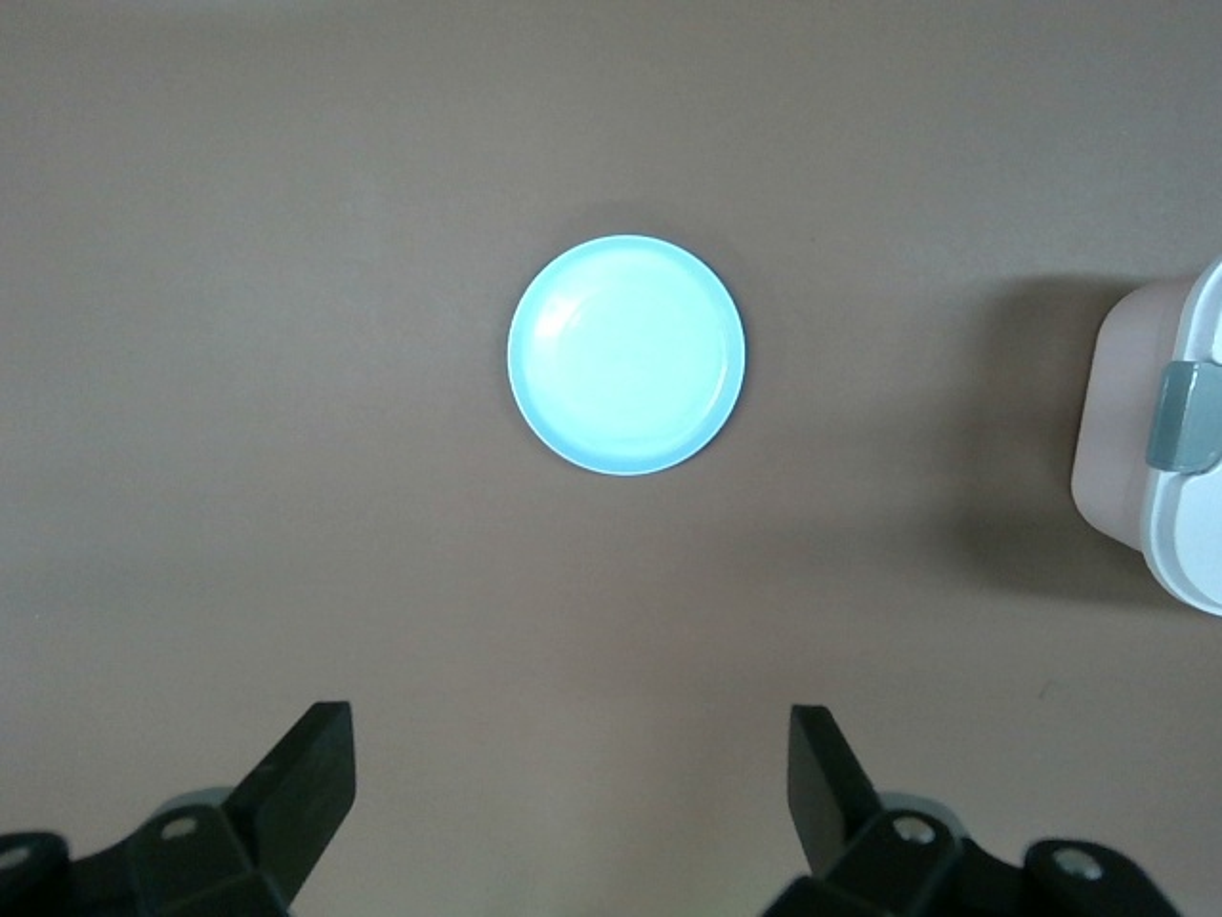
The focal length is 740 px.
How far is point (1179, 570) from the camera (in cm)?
44.4
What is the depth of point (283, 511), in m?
0.627
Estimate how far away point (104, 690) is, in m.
0.661
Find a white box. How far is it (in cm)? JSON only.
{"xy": [1158, 461], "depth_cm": 44.0}
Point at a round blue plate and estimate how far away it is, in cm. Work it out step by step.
Position in the image: (629, 354)
Endpoints: (626, 235), (626, 474)
Size in the image = 474 - 235 = 239 px
True size: about 18.5 cm
Depth = focal length * true size / size in the image = 740 * 18.5 / 239 = 57.3 cm
